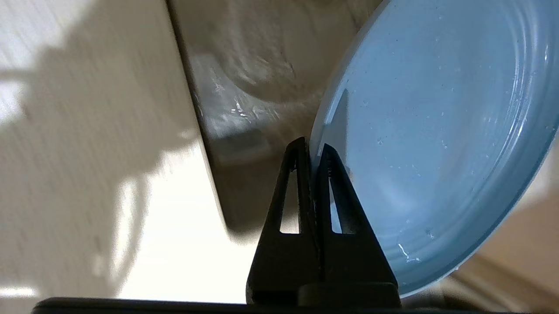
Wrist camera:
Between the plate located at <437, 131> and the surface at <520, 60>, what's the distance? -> About 0.064 m
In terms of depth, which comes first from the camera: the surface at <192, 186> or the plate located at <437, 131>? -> The plate located at <437, 131>
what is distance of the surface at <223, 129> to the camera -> About 0.251 m
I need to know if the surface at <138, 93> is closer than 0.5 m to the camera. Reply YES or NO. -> YES
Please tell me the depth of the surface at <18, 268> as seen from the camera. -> About 0.203 m
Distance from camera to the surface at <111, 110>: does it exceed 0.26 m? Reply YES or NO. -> NO
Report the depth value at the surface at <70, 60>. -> About 0.194 m
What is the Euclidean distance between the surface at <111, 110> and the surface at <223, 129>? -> About 0.087 m
